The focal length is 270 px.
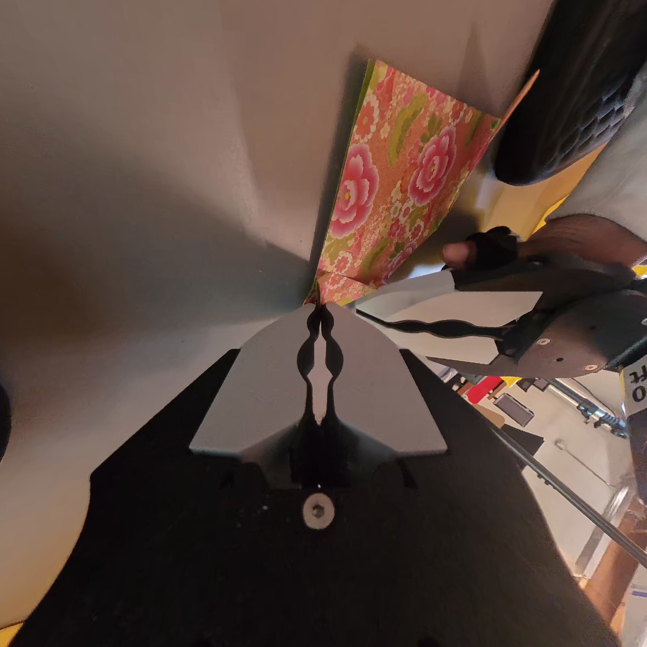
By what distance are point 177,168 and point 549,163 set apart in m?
0.21

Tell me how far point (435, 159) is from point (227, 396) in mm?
139

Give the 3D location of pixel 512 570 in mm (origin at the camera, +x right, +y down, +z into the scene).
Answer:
(30, 39, 43)

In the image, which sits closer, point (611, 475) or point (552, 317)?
point (552, 317)

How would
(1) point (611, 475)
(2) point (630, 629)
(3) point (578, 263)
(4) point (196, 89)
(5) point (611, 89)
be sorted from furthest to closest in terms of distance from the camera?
(1) point (611, 475) > (2) point (630, 629) > (5) point (611, 89) > (3) point (578, 263) > (4) point (196, 89)

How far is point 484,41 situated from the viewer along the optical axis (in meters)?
0.10

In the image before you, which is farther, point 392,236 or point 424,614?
point 392,236

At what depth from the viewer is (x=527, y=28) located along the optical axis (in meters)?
0.11

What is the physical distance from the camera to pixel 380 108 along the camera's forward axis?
0.308ft

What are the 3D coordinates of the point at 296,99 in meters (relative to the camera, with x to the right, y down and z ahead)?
(-0.008, -0.065, 0.078)

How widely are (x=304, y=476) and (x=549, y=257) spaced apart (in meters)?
0.21

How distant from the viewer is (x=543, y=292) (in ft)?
0.43

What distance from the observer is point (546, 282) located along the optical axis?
0.13 meters

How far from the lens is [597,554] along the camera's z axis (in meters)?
3.43

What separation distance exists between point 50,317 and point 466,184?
206mm

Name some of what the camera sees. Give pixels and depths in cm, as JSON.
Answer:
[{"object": "floral paper", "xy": [402, 168], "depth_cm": 11.9}]

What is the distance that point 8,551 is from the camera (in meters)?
0.12

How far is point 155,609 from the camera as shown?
0.04 metres
